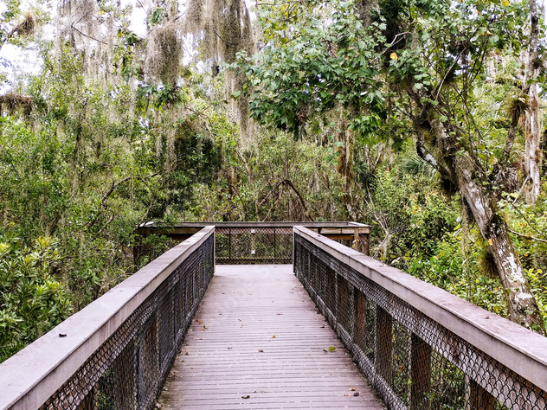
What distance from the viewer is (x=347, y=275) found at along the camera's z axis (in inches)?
184

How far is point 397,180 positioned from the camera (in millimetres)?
14726

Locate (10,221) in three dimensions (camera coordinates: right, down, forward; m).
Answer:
(-3.40, 0.22, 6.71)

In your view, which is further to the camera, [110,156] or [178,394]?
[110,156]

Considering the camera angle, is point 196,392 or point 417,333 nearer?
point 417,333

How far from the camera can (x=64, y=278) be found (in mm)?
6743

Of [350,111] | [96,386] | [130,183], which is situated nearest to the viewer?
[96,386]

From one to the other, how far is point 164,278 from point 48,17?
7252mm

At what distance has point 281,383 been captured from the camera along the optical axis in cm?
400

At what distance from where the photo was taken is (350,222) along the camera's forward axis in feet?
37.4

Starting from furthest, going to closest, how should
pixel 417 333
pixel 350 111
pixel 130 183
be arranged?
pixel 130 183 → pixel 350 111 → pixel 417 333

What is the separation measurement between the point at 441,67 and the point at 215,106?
7.28 meters

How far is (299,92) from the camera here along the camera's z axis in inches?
200

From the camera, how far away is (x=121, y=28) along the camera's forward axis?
8972mm

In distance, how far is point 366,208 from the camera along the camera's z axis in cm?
1501

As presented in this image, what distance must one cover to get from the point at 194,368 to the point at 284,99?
2662mm

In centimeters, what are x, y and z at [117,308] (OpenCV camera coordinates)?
(-74, 49, 245)

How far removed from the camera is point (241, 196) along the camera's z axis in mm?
15224

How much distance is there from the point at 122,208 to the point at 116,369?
6.69 metres

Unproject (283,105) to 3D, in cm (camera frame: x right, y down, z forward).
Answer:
(10, -101, 514)

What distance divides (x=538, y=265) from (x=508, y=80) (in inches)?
126

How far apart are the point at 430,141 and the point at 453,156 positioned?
0.34 metres

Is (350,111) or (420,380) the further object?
(350,111)
